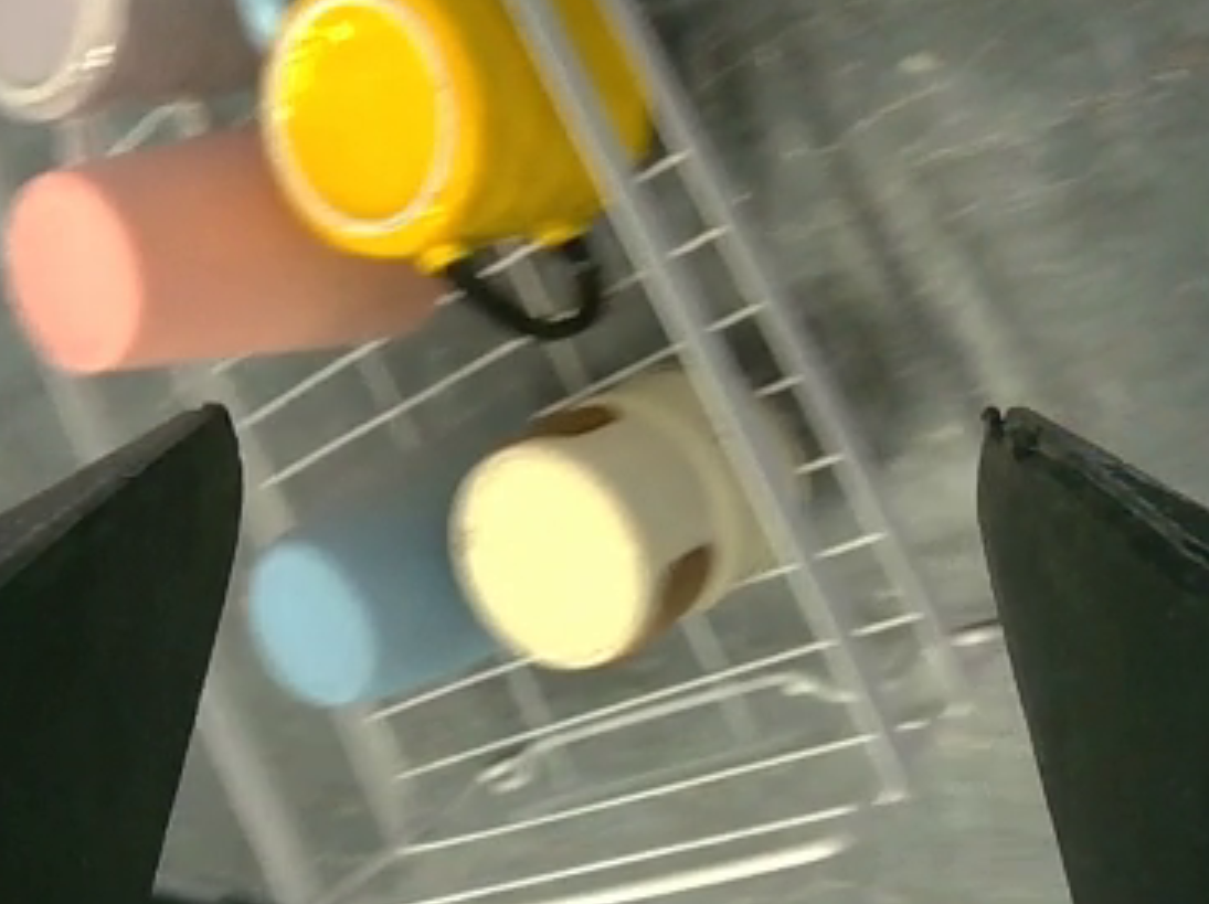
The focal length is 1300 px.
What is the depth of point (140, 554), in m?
0.119
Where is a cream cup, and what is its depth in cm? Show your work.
Location: (571, 531)
Edges: (544, 428), (652, 637)
Apparent span = sqrt((652 - 544)^2 + (637 - 428)^2) = 235 px
Actual span: about 6.3 cm
Depth = focal length * actual span / apparent span = 1300 * 6.3 / 235 = 34.9 cm
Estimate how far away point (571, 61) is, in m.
0.357
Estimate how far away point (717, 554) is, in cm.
36.7
